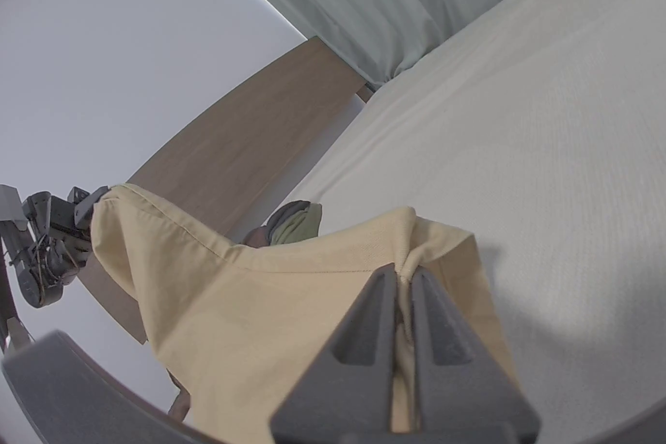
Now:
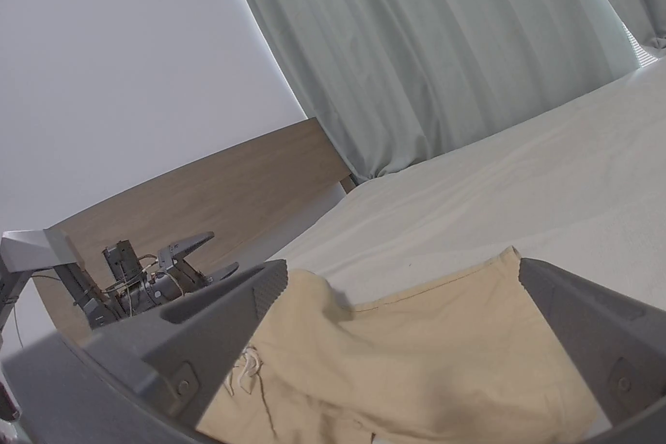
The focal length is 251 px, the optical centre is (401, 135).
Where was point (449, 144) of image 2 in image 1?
[458, 21]
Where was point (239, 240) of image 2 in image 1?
[271, 171]
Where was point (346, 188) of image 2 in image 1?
[364, 98]
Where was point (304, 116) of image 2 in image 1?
[303, 37]
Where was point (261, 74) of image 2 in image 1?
[249, 10]
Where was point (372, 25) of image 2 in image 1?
out of view
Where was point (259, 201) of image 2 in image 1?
[280, 129]
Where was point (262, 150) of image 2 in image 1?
[270, 79]
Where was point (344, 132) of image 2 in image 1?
[349, 41]
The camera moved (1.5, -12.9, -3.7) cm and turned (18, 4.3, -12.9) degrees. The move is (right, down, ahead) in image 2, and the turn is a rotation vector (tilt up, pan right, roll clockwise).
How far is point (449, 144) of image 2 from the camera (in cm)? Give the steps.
Match in image 1: (458, 21)
Lens distortion: too large to triangulate
Estimated depth ≈ 111.5 cm
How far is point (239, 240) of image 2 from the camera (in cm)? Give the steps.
Match in image 1: (271, 171)
Lens distortion: too large to triangulate
Estimated depth ≈ 84.6 cm
